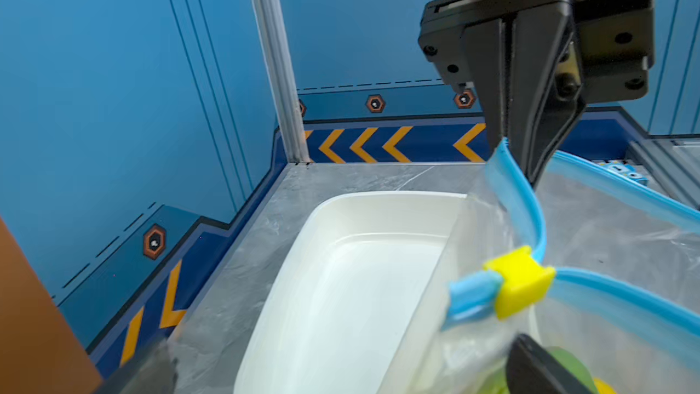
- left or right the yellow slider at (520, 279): right
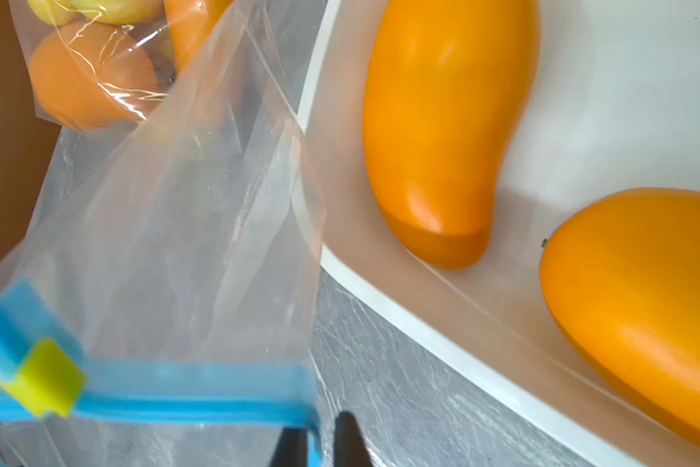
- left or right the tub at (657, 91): right
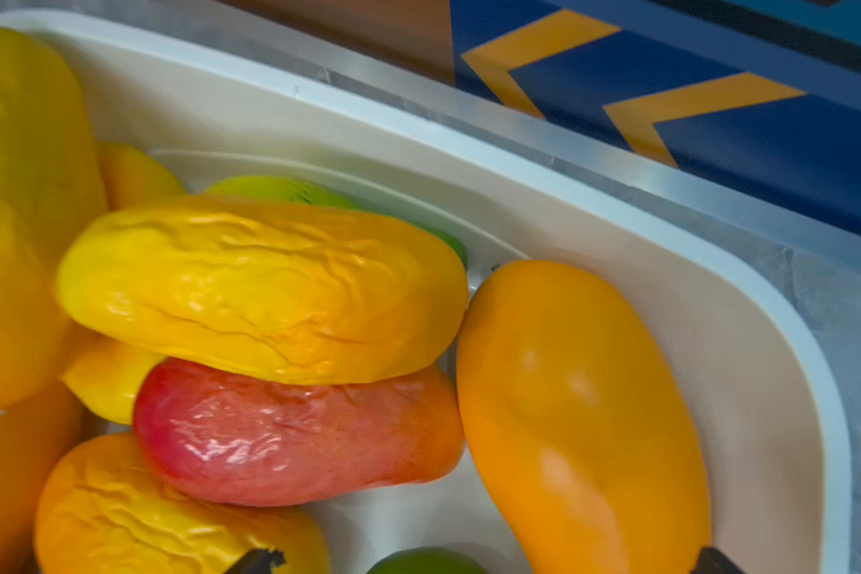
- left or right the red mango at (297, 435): left
